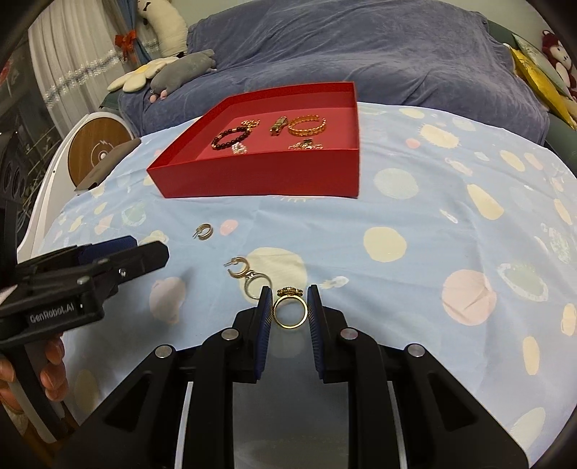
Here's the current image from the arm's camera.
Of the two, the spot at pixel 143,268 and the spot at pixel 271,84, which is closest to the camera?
The spot at pixel 143,268 is the nearer one.

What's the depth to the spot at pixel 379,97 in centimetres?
Its depth is about 62.6 cm.

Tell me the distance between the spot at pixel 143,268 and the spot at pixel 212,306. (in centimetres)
It's about 6.0 cm.

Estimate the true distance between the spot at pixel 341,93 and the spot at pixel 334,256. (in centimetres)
About 29.8 cm.

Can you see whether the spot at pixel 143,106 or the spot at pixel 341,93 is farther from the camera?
It would be the spot at pixel 143,106.

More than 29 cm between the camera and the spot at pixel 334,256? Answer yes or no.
no

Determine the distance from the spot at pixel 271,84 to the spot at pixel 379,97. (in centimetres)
roughly 40.5 cm

